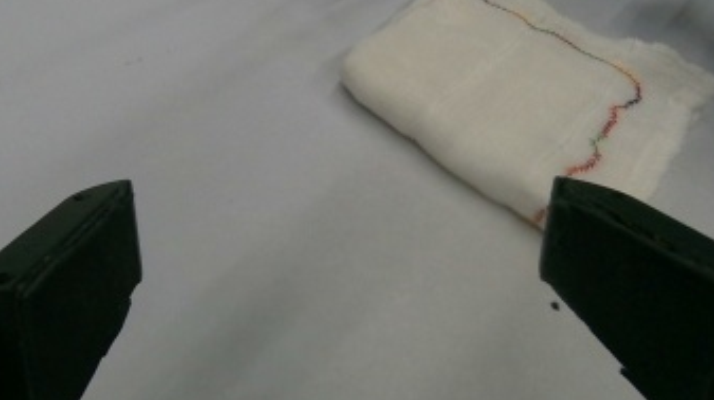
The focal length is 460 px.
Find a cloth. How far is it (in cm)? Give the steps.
Pixel: (534, 102)
Endpoints: (403, 14), (662, 174)
Size in the image = √((662 - 403)² + (174 - 14)²) = 304 px
Actual size ≈ 13.7 cm
Distance = focal length × actual size / size in the image = 460 × 13.7 / 304 = 20.7 cm
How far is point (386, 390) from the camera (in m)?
0.149
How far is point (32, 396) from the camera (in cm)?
6.1
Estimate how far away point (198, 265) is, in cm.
16.7
